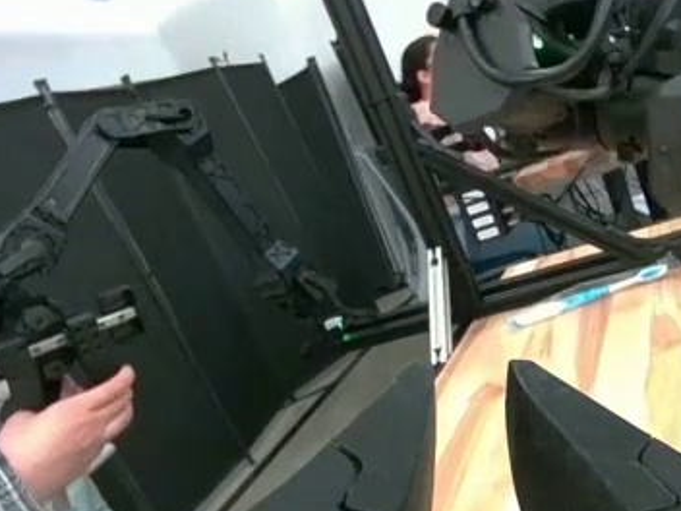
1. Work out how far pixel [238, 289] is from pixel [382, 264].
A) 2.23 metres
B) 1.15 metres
B) 1.15 metres
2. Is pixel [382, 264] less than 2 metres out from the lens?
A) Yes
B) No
B) No
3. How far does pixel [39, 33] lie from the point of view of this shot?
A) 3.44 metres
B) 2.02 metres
A) 3.44 metres
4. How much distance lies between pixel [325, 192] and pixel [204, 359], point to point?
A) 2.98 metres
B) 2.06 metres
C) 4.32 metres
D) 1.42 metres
D) 1.42 metres
